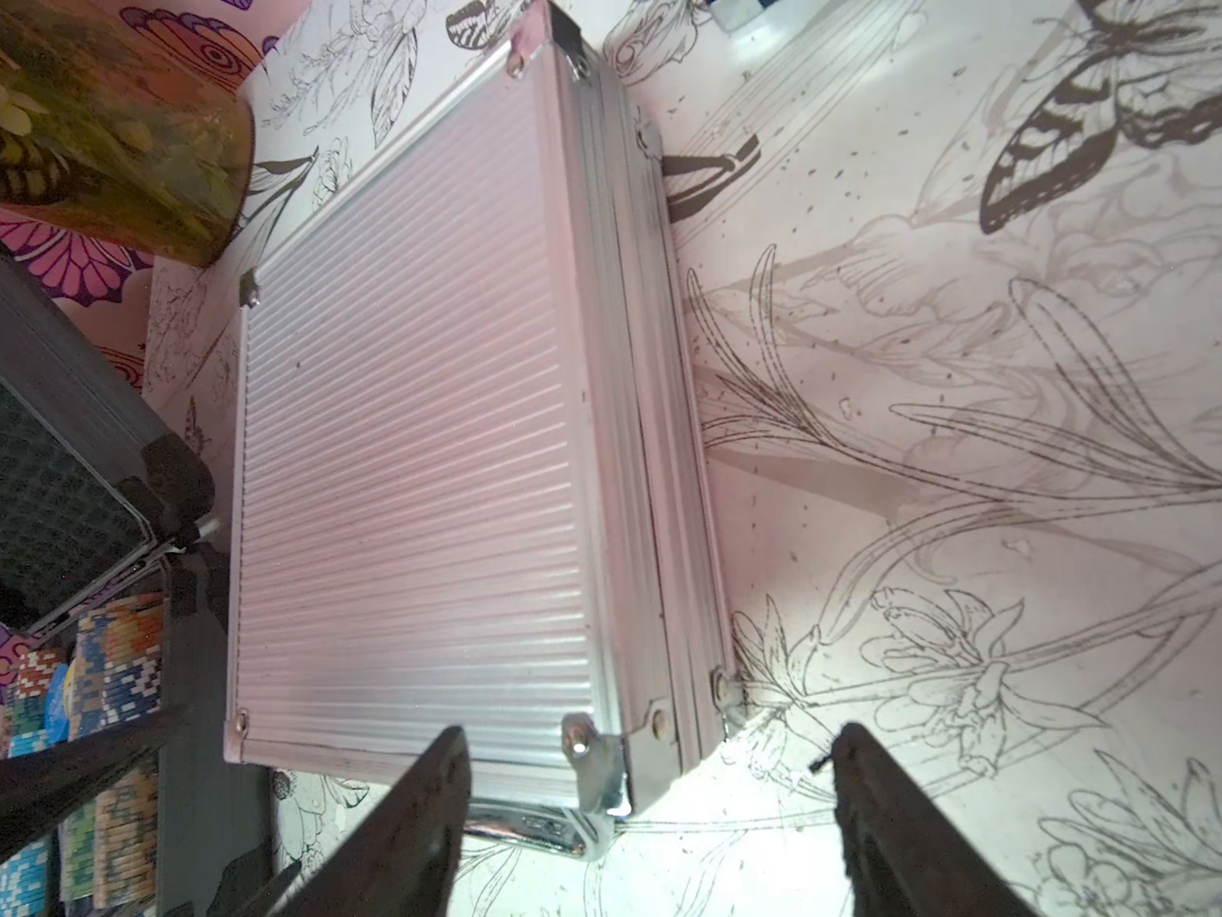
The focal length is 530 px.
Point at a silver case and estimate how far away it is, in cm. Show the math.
Pixel: (478, 573)
Endpoints: (473, 833), (505, 43)
Size in pixels = √((505 − 473)² + (833 − 43)²) = 791 px
Real size ≈ 22.5 cm
Depth = focal length × real size ÷ size in pixels = 530 × 22.5 ÷ 791 = 15.1 cm
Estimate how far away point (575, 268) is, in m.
0.146
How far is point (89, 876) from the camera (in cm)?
28.4
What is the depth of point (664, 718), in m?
0.133
